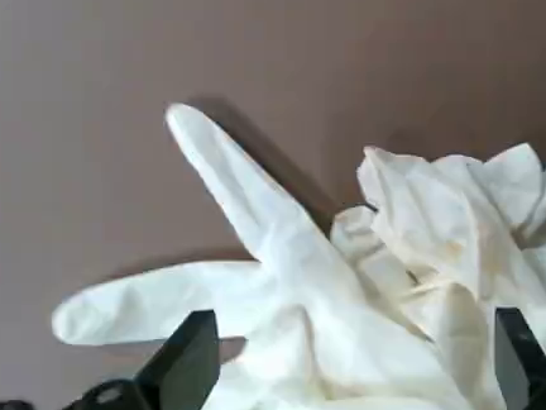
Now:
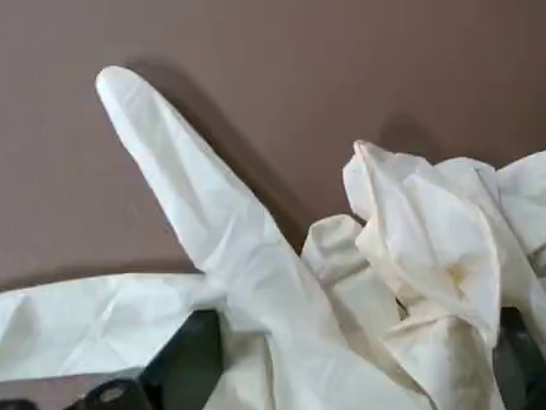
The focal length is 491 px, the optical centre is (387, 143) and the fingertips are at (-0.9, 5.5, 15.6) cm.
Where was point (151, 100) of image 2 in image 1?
[209, 129]
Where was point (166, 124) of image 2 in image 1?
[221, 146]
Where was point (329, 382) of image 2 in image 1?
[357, 339]
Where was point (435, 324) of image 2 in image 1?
[439, 289]
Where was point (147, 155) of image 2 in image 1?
[208, 170]
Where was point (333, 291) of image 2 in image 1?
[358, 266]
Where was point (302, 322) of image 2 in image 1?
[334, 292]
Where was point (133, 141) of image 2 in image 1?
[197, 160]
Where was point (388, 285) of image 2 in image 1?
[400, 260]
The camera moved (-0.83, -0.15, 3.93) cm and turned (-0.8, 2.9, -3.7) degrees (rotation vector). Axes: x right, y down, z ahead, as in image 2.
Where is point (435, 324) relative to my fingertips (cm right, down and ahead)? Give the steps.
Same point in image 1: (439, 289)
Lens distortion: small
Corrected for the turn = (439, 289) rotated by (0.8, -2.9, 3.7) degrees = (405, 283)
Parallax in y = 283 - 324 = -41 px
Pixels from centre = 283 - 143 = 140 px
Depth = (focal length * move down - pixels from centre * move ahead) / parallax = (491 * (-0.15) - 140 * 3.93) / (-41) = (-73.65 - 550.2) / (-41) = -623.85 / (-41) = 15.2 cm
Right of the camera = (x - centre x) * depth / focal length = (435 - 387) * 15.2 / 491 = 1.5 cm
Down from the camera = (y - centre y) * depth / focal length = (324 - 143) * 15.2 / 491 = 5.6 cm
Offset = (right, down, depth) - fingertips = (1.5, 5.6, 15.2) - (-0.9, 5.5, 15.6) = (2.4, 0.1, -0.4) cm
Between the fingers? maybe
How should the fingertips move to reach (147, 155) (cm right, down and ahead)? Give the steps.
Same point in image 1: (208, 170)
Lens distortion: small
Corrected for the turn = (208, 170) rotated by (0.8, -2.9, 3.7) degrees = (178, 151)
Parallax in x = 178 - 147 = 31 px
Pixels from centre = 178 - 387 = -209 px
Depth = (focal length * move right - pixels from centre * move ahead) / parallax = (491 * (-0.83) - (-209) * 3.93) / 31 = (-407.53 - (-821.37)) / 31 = 413.84 / 31 = 13.3 cm
Right of the camera = (x - centre x) * depth / focal length = (147 - 387) * 13.3 / 491 = -6.5 cm
Down from the camera = (y - centre y) * depth / focal length = (155 - 143) * 13.3 / 491 = 0.3 cm
Offset = (right, down, depth) - fingertips = (-6.5, 0.3, 13.3) - (-0.9, 5.5, 15.6) = (-5.6, -5.2, -2.3) cm
Between the fingers? no
